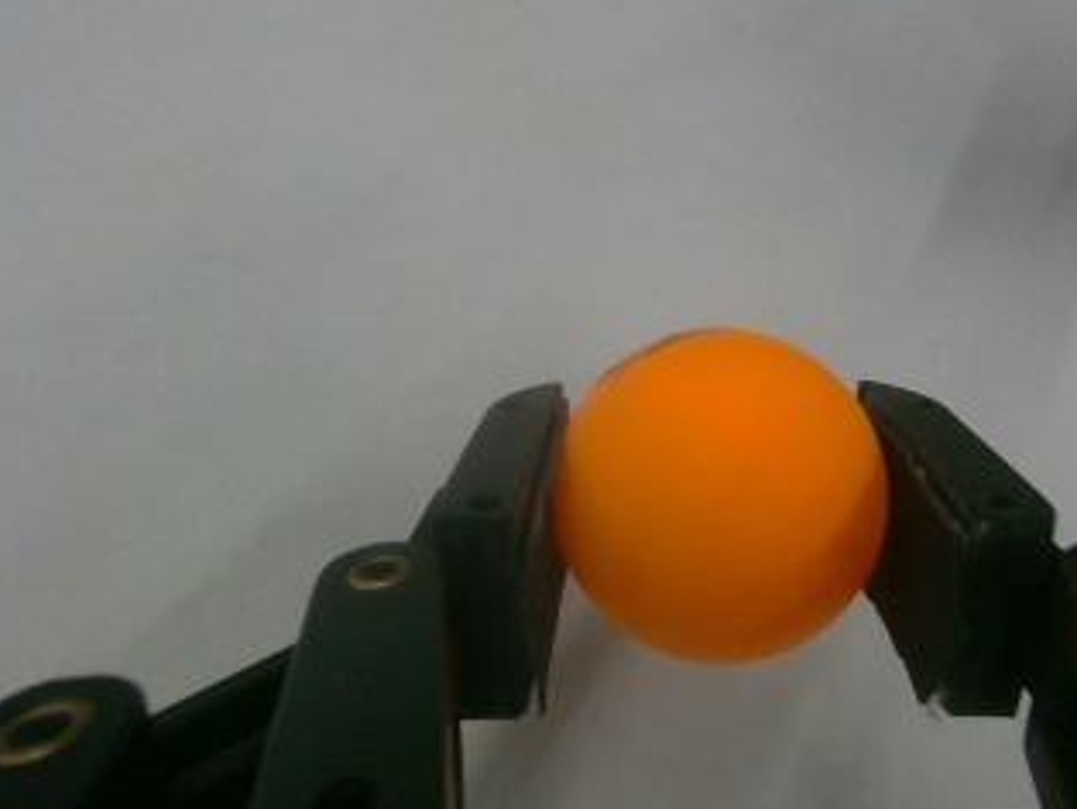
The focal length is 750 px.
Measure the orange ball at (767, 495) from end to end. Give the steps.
True size ≈ 3.4 cm
Edge pixels: (553, 495), (886, 495)
Apparent size = 886 - 553 = 333 px
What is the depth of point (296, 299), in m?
0.152
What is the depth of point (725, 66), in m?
0.228
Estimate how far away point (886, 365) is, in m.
0.177
